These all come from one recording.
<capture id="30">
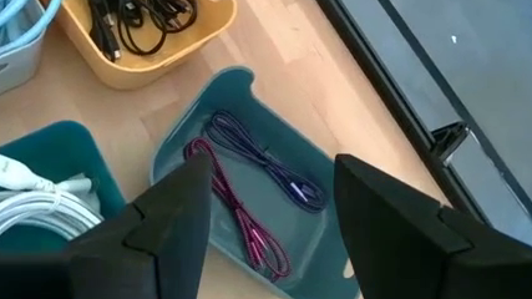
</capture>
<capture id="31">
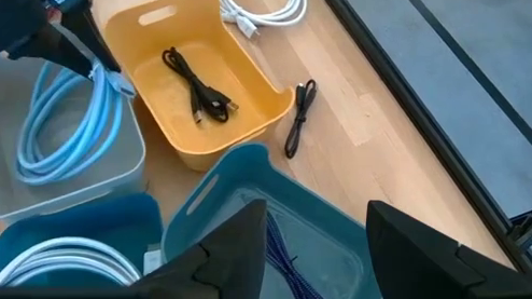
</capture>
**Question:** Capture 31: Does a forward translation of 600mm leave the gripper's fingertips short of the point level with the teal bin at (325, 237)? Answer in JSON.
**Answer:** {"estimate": false}

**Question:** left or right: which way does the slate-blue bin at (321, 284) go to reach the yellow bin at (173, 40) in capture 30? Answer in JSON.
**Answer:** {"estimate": "left"}

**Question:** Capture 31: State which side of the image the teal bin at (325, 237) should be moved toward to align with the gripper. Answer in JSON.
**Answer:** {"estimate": "left"}

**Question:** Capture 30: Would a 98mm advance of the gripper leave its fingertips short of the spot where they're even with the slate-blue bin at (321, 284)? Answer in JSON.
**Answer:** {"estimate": true}

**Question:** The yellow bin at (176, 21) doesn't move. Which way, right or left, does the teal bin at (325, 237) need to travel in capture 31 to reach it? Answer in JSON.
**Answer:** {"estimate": "left"}

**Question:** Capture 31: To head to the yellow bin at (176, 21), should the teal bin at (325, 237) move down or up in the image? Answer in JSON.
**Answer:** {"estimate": "up"}

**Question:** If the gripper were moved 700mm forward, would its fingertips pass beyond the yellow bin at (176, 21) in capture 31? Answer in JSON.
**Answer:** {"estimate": true}

